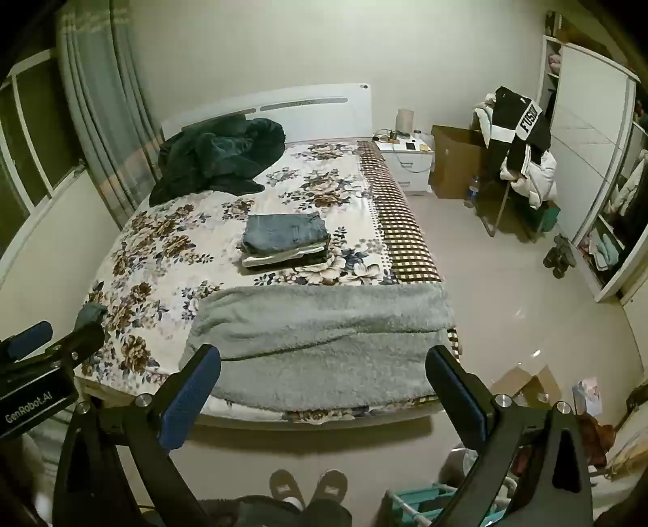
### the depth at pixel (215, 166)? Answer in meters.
1.274 m.

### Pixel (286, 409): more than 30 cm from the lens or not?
Yes.

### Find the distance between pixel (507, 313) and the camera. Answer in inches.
49.3 in.

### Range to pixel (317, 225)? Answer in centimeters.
86.8 cm.

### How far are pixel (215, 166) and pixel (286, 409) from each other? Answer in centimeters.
131.8 cm.

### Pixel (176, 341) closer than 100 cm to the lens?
Yes.

